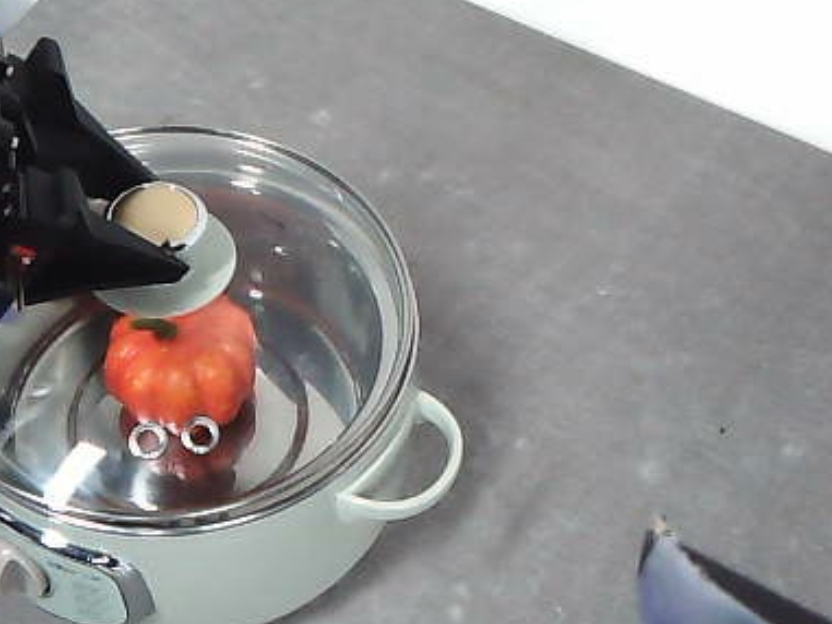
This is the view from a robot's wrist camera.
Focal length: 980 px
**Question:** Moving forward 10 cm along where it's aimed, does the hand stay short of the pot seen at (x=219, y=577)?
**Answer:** Yes.

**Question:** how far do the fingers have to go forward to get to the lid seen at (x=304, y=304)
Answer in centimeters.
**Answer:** 41.8 cm.

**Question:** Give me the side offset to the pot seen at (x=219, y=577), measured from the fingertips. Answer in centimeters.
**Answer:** Left by 3.5 cm.

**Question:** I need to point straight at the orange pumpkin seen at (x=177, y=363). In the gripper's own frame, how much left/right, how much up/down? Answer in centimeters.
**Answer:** Left by 6.0 cm / down by 10.4 cm.

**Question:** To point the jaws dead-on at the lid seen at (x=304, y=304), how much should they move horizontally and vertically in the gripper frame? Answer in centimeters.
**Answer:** Right by 0.4 cm / down by 9.7 cm.

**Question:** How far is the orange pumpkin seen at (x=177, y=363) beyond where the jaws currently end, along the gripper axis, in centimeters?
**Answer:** 34.3 cm.

